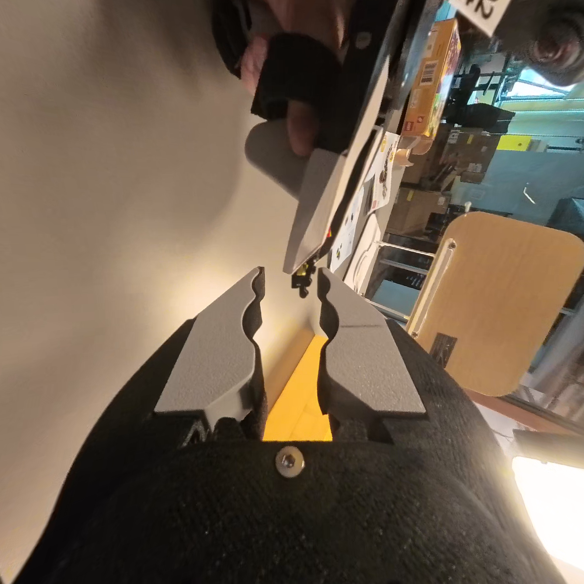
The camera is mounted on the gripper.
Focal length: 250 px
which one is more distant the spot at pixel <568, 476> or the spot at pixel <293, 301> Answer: spot at pixel <568, 476>
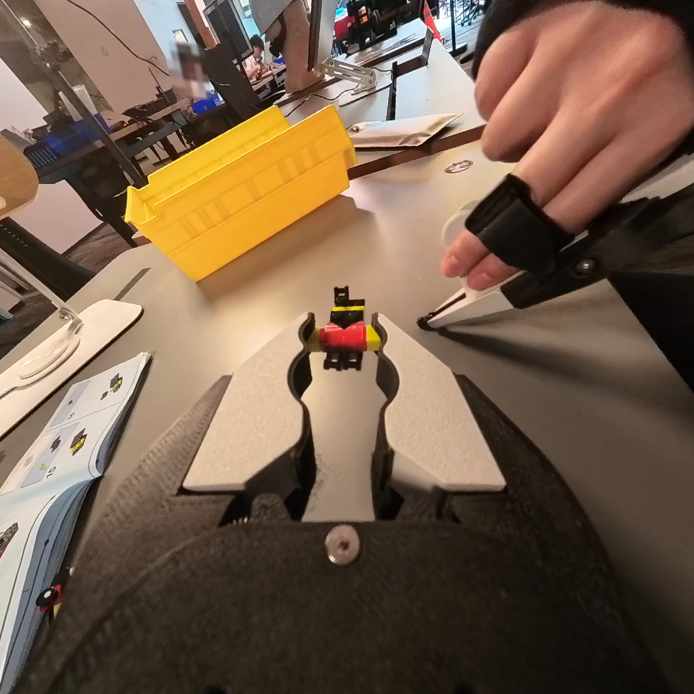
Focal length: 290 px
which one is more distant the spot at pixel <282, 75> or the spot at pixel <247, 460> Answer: spot at pixel <282, 75>
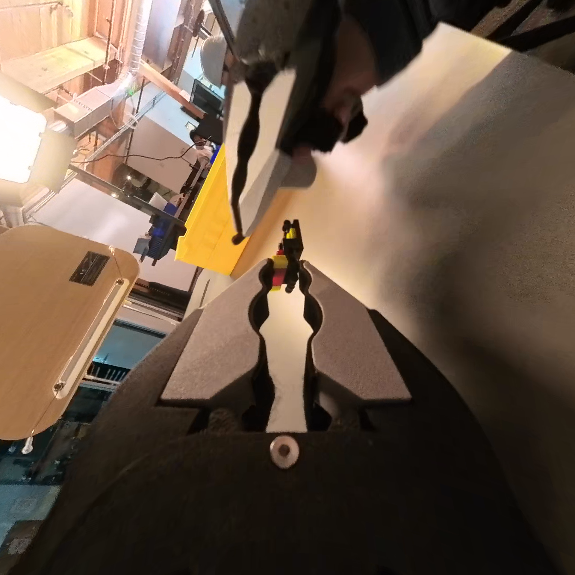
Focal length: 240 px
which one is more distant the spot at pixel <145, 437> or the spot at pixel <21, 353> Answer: spot at pixel <21, 353>
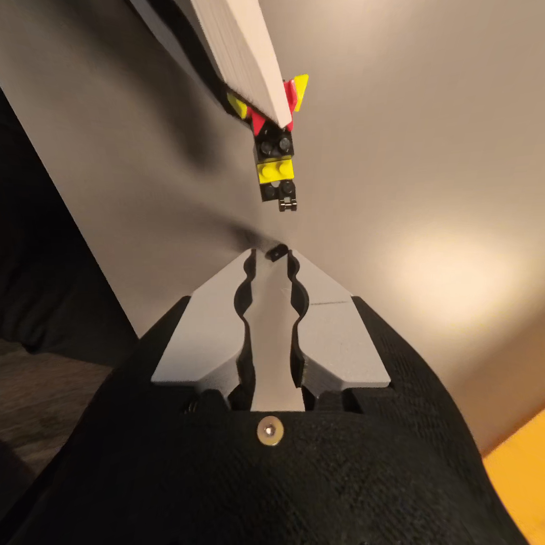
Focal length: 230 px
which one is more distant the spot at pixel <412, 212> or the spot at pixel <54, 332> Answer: spot at pixel <54, 332>
